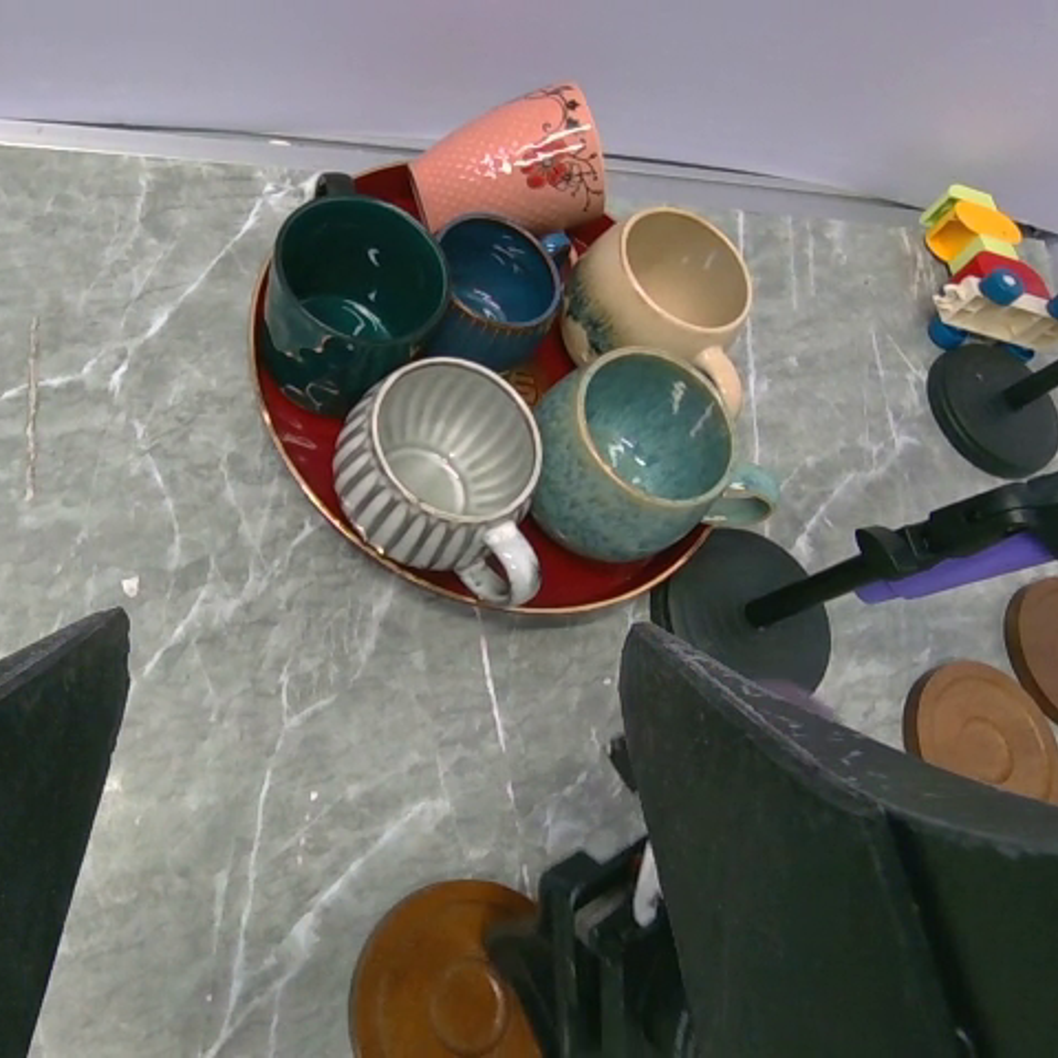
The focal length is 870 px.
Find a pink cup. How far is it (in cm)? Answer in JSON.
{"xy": [525, 164], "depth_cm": 48.5}
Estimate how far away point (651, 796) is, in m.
0.129
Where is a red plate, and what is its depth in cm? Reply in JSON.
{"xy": [578, 585], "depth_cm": 47.7}
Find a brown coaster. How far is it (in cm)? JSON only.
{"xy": [975, 726], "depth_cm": 52.7}
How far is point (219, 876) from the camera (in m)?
0.387
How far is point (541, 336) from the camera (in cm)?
48.0
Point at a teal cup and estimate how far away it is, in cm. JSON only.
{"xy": [642, 463], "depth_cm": 49.5}
